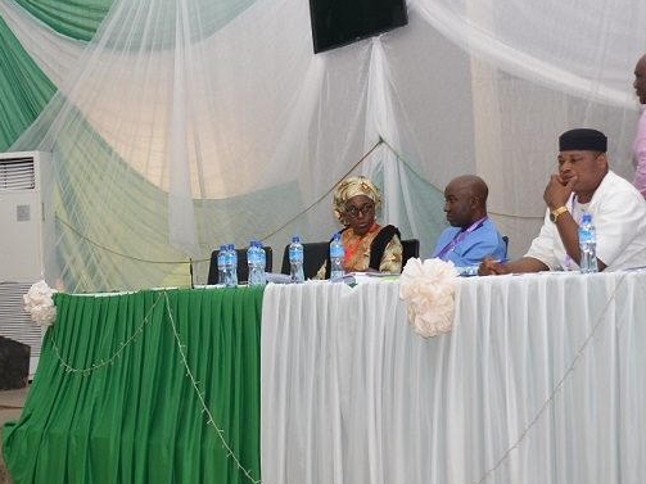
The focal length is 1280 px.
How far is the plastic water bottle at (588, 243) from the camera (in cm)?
351.6
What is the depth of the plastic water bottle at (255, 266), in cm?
468.0
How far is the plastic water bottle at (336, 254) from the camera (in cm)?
462.5
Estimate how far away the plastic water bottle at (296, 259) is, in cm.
471.1
